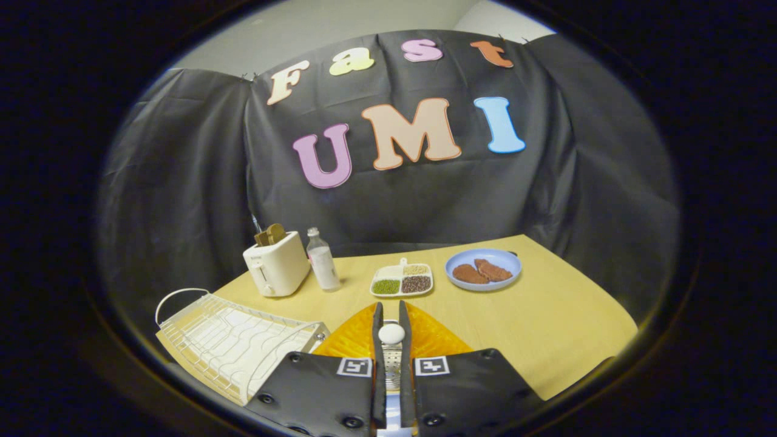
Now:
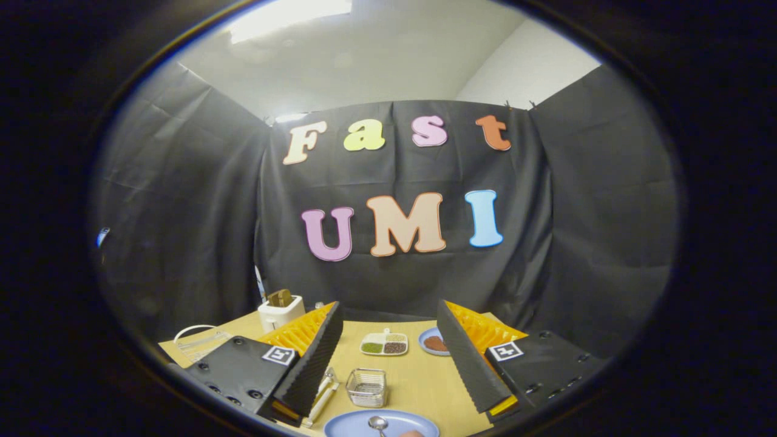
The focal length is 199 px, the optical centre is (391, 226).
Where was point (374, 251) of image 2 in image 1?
[377, 164]
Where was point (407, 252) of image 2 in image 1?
[417, 161]
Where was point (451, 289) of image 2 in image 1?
[475, 204]
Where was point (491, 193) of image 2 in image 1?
[503, 100]
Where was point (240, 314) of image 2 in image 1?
[239, 273]
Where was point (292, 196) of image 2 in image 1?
[281, 131]
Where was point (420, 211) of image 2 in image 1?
[426, 116]
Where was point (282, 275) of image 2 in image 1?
[280, 217]
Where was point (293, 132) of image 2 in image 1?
[275, 77]
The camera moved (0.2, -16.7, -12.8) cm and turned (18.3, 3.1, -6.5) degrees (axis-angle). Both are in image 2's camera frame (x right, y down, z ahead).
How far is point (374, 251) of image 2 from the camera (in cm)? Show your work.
Match in image 1: (377, 164)
Lens distortion: too large to triangulate
Estimated depth ≈ 97.7 cm
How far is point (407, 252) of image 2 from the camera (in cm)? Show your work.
Match in image 1: (417, 161)
Lens distortion: too large to triangulate
Estimated depth ≈ 95.3 cm
